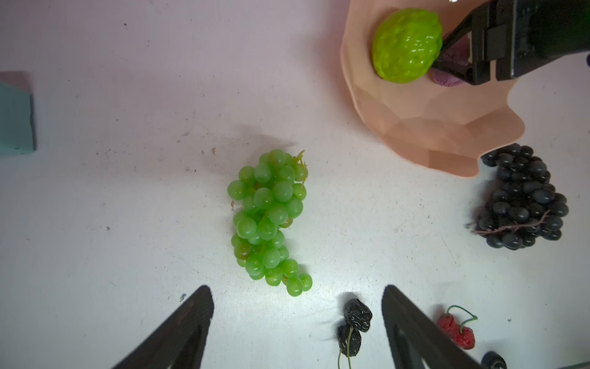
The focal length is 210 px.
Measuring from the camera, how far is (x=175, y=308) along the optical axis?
8.93 inches

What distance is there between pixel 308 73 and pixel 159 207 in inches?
9.28

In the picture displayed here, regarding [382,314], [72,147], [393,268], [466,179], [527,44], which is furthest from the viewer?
[466,179]

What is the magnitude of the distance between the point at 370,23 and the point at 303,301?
331mm

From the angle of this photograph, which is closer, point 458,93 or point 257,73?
point 257,73

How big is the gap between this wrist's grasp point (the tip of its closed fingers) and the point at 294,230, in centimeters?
16.3

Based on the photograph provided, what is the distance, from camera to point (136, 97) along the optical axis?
23.2 cm

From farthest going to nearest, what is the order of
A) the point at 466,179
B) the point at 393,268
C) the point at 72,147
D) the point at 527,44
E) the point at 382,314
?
the point at 466,179 > the point at 393,268 > the point at 72,147 > the point at 527,44 > the point at 382,314

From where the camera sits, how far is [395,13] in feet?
0.793

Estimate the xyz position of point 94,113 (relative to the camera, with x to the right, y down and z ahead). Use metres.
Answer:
(-0.218, -0.069, 0.223)

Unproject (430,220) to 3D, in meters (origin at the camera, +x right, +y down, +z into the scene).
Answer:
(0.193, 0.053, 0.294)

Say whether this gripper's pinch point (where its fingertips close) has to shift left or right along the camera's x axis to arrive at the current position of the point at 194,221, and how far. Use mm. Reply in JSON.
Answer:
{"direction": "left", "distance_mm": 115}

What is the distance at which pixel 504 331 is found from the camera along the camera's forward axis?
306 mm

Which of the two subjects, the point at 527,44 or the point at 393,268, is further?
the point at 393,268

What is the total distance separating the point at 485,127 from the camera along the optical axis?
0.886 ft

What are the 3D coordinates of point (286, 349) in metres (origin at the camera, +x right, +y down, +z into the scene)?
(-0.012, 0.188, 0.247)

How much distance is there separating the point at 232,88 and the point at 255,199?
0.144m

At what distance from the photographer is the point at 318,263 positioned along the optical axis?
0.853ft

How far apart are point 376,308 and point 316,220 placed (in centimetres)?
13.6

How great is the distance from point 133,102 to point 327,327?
1.108 feet

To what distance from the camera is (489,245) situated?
0.286 m

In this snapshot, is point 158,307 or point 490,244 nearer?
point 158,307

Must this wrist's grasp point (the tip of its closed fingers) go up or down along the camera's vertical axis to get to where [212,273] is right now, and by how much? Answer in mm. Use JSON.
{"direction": "down", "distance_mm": 48}

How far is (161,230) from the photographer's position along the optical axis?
228mm

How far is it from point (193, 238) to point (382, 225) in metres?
0.237

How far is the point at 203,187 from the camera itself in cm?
23.9

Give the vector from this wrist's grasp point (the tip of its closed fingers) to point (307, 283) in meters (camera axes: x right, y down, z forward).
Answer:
(0.015, 0.059, 0.145)
